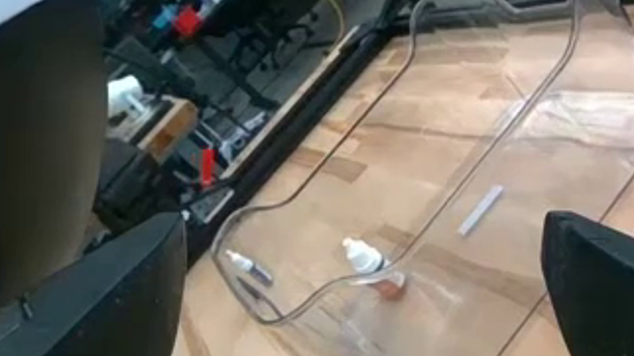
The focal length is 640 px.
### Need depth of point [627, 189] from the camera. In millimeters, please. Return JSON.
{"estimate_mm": 342}

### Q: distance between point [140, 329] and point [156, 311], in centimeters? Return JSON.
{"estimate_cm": 0.6}

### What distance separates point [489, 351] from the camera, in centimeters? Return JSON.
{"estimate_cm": 33.8}

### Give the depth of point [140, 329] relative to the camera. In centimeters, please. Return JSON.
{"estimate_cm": 8.4}

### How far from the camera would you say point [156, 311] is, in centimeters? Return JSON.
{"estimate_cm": 9.0}

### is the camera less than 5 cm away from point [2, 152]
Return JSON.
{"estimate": false}

